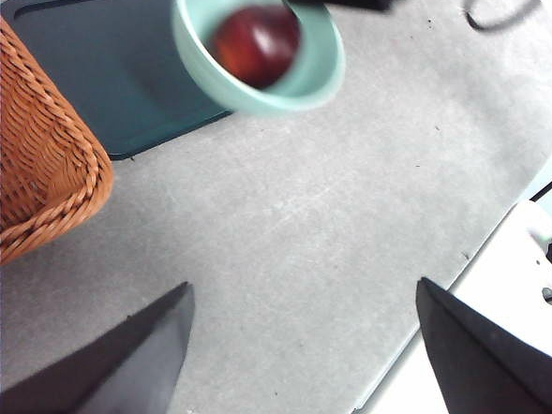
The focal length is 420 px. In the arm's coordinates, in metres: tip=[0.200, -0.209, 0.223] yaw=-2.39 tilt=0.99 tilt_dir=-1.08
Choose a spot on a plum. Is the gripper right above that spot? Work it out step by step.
Plum: pixel (260, 40)
Going straight down, the gripper lands at: (195, 394)
Gap right in the image ≈ -0.001 m
Gap up in the image ≈ 0.228 m
Image right, in the arm's axes = (cos(yaw), sin(yaw)) = (cos(-2.39), sin(-2.39)) = (-0.731, -0.683)
Image up, in the arm's axes = (-sin(yaw), cos(yaw)) = (0.683, -0.731)
Move = gap right × image right + gap up × image up = -0.001 × (-0.731, -0.683) + 0.228 × (0.683, -0.731) = (0.156, -0.166) m
New position = tip + move = (0.200, -0.209) + (0.156, -0.166) = (0.356, -0.375) m
Length of the move = √(0.156² + (-0.166)²) = 0.228 m
Lined up (within 0.02 m)? 0.228 ≥ 0.02, so no
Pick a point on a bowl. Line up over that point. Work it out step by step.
Bowl: pixel (309, 86)
Going straight down, the gripper lands at: (195, 394)
Gap right in the image ≈ 0.044 m
Gap up in the image ≈ 0.209 m
Image right, in the arm's axes = (cos(yaw), sin(yaw)) = (cos(-2.39), sin(-2.39)) = (-0.731, -0.683)
Image up, in the arm's axes = (-sin(yaw), cos(yaw)) = (0.683, -0.731)
Move = gap right × image right + gap up × image up = 0.044 × (-0.731, -0.683) + 0.209 × (0.683, -0.731) = (0.111, -0.183) m
New position = tip + move = (0.200, -0.209) + (0.111, -0.183) = (0.311, -0.392) m
Length of the move = √(0.111² + (-0.183)²) = 0.214 m
Lined up before the move (within 0.02 m)? 0.214 ≥ 0.02, so no
